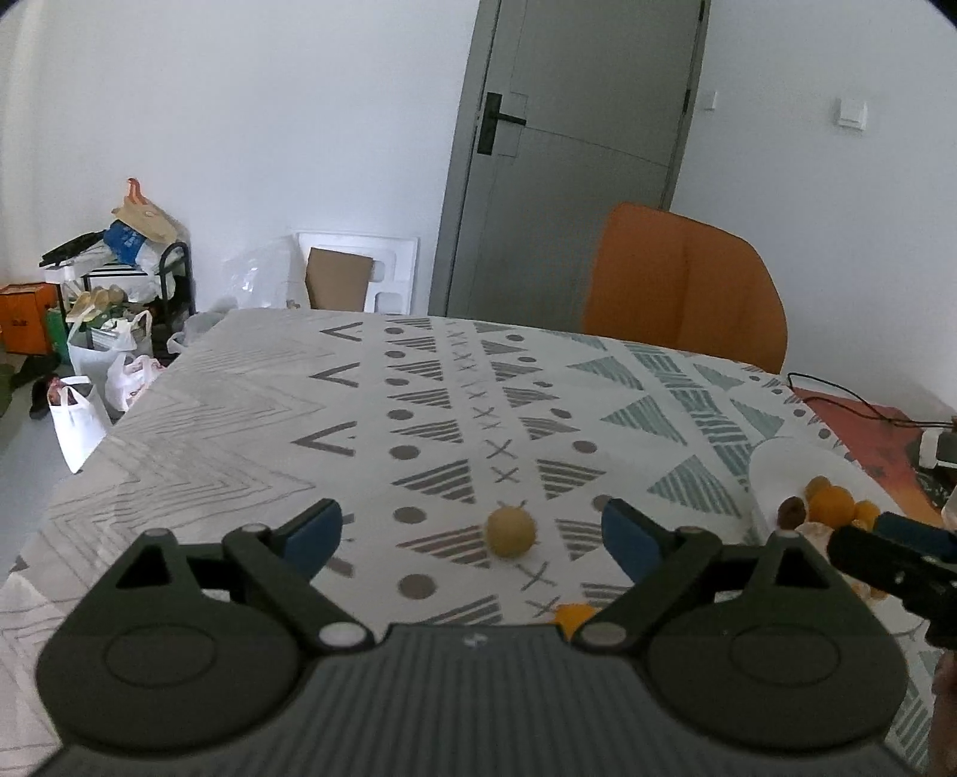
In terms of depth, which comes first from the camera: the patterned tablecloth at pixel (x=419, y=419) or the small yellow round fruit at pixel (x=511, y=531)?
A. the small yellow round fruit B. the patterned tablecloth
A
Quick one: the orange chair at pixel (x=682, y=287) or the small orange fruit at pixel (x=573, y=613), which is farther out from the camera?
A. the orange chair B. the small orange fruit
A
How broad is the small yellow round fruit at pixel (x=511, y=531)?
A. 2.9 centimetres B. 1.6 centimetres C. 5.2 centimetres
A
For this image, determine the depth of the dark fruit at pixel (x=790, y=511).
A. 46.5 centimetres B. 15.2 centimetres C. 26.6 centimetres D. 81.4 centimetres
C
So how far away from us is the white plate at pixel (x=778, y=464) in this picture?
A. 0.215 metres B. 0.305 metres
B
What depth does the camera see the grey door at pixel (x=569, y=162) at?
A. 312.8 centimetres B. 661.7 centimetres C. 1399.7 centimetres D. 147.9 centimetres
D
